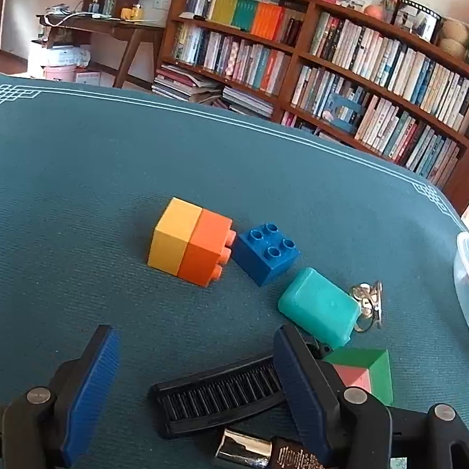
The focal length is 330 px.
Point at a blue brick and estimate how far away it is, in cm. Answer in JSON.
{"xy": [262, 249], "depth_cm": 19.9}
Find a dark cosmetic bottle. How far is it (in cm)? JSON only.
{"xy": [282, 461], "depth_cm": 11.0}
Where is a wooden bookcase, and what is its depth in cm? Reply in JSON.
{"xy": [300, 54], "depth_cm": 113.2}
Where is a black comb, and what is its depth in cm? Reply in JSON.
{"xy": [226, 394], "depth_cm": 13.4}
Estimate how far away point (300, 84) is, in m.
1.235
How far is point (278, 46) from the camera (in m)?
1.193
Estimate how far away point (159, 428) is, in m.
0.126
